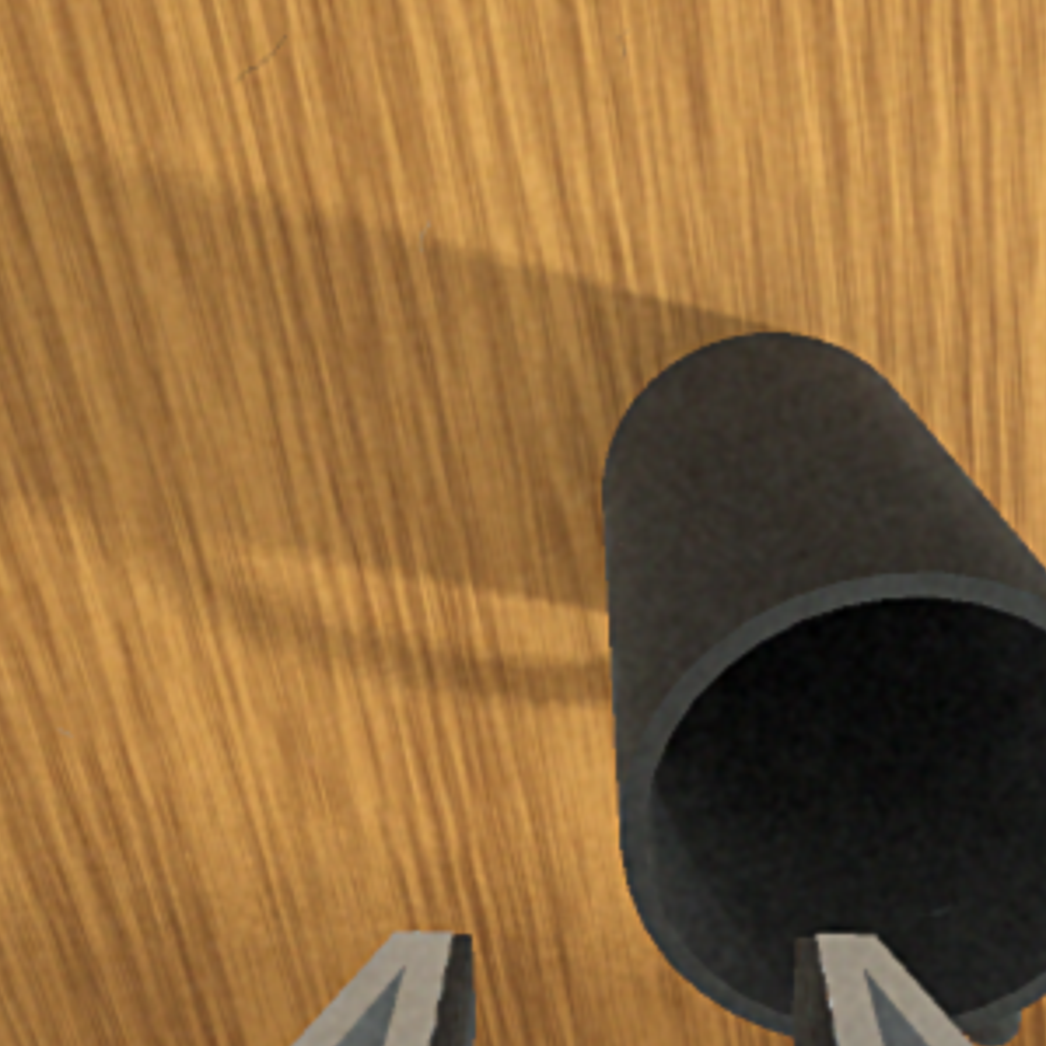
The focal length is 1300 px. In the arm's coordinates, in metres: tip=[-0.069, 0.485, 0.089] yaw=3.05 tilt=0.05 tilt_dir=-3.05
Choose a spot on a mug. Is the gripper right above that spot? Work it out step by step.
Mug: pixel (862, 715)
Spot straight below the gripper: (600, 421)
Error right in the image ≈ 0.046 m
Error up in the image ≈ -0.042 m
Image right, in the arm's axes = (cos(yaw), sin(yaw)) = (cos(3.05), sin(3.05)) = (-0.996, 0.091)
Image up, in the arm's axes = (-sin(yaw), cos(yaw)) = (-0.091, -0.996)
Move = error right × image right + error up × image up = 0.046 × (-0.996, 0.091) + (-0.042) × (-0.091, -0.996) = (-0.042, 0.046) m
Goal = tip + move = (-0.069, 0.485) + (-0.042, 0.046) = (-0.111, 0.531) m
Distance to move = √((-0.042)² + 0.046²) = 0.062 m
Lined up (within 0.02 m)? 0.062 ≥ 0.02, so no
